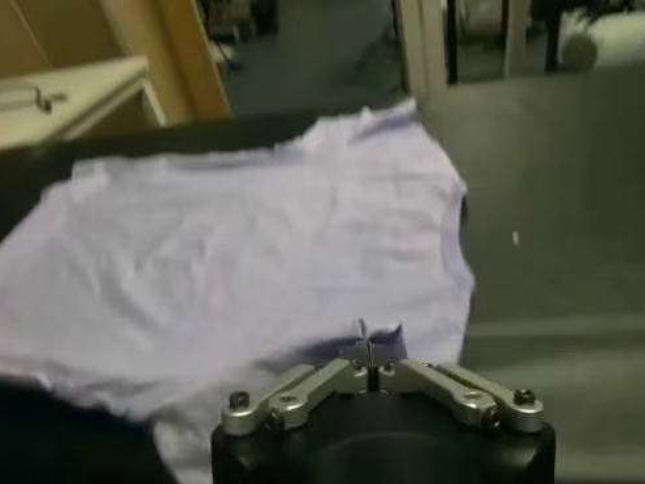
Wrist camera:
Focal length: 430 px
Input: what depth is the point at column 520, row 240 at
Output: 37.5 cm
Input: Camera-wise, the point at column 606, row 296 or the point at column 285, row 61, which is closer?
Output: the point at column 606, row 296
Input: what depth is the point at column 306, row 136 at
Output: 61.3 cm
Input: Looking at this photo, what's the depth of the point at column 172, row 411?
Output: 29.3 cm
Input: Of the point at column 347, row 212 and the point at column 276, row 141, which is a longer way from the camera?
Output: the point at column 276, row 141
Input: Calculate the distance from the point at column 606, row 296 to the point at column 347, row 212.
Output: 24.6 cm
